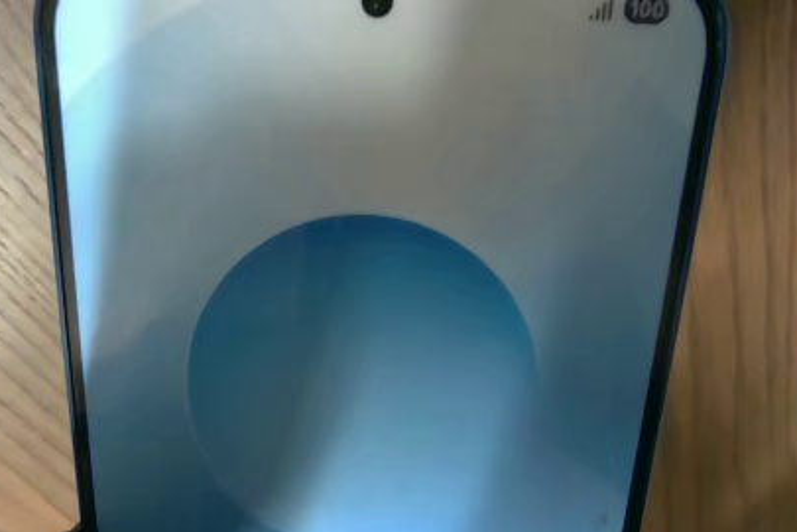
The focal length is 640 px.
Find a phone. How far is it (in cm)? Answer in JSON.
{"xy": [374, 184], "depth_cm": 7.4}
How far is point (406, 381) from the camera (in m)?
0.08
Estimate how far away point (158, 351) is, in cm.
8.0
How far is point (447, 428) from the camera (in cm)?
8.3
